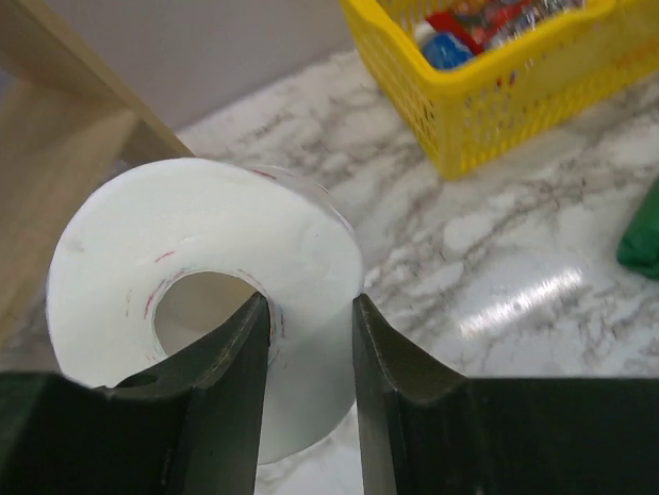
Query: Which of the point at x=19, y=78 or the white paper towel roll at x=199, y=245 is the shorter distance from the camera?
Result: The white paper towel roll at x=199, y=245.
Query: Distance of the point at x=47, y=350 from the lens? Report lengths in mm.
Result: 619 mm.
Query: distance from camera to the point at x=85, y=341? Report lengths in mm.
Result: 138 mm.
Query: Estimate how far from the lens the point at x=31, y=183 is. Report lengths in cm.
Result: 44 cm.
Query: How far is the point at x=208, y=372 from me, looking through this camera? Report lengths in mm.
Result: 80 mm.
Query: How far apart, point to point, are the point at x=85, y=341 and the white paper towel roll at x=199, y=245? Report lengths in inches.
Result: 2 in.
